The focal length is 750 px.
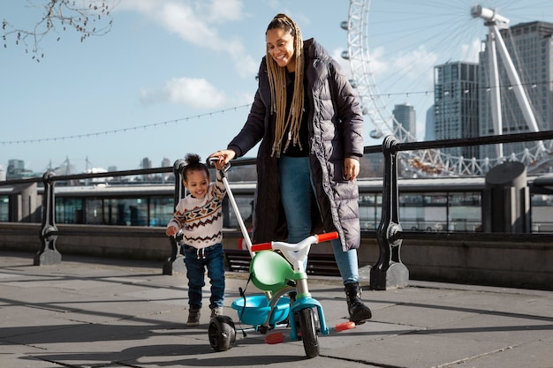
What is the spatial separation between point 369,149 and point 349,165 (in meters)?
1.89

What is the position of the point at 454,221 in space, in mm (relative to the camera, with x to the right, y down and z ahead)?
(4742, 1012, 20031)

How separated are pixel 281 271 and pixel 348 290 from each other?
45cm

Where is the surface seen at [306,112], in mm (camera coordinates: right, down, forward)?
(137, -331, 3482)

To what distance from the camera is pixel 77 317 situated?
426cm

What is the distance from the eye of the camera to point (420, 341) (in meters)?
3.23

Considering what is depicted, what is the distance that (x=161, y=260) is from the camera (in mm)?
8055

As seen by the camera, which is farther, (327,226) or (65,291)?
(65,291)

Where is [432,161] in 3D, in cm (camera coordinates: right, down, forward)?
(1371, -202, 6612)

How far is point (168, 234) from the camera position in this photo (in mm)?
3721

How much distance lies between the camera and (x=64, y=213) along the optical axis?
91.0 ft

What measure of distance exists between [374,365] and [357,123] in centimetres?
117

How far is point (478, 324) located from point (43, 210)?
581cm

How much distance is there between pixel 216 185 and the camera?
3.76 meters

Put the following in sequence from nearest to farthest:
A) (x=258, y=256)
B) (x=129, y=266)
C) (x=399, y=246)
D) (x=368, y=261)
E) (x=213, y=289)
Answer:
1. (x=258, y=256)
2. (x=213, y=289)
3. (x=399, y=246)
4. (x=368, y=261)
5. (x=129, y=266)

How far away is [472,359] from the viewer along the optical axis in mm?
2861

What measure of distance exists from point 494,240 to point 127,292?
2512mm

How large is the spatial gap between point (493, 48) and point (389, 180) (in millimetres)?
56890

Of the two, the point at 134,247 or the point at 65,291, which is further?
the point at 134,247

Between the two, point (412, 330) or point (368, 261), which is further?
point (368, 261)

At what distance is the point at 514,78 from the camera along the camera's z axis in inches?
2140

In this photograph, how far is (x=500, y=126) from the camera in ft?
174

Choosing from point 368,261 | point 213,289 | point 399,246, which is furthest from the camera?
point 368,261
